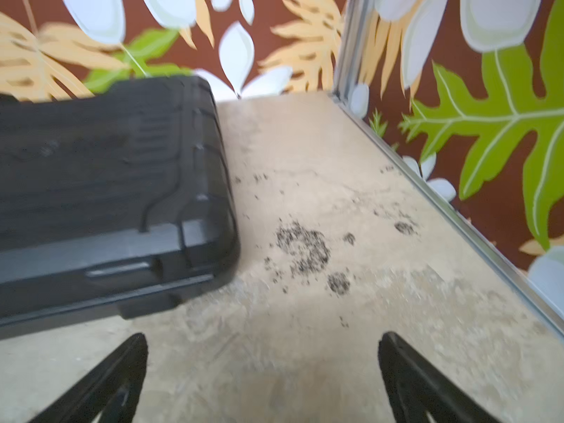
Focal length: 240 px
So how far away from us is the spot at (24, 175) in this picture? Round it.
16 cm.

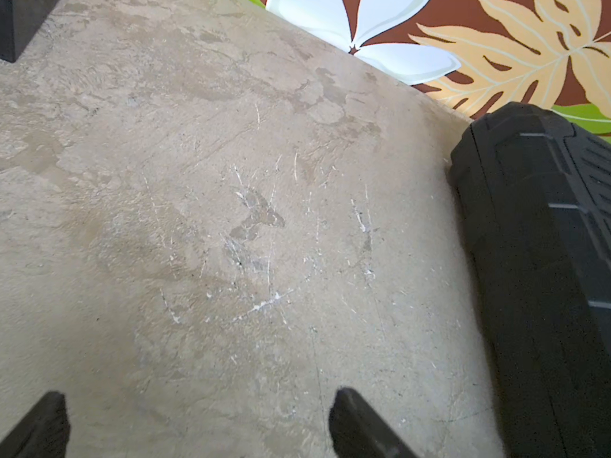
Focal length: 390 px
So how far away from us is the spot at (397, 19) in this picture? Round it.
45 cm.

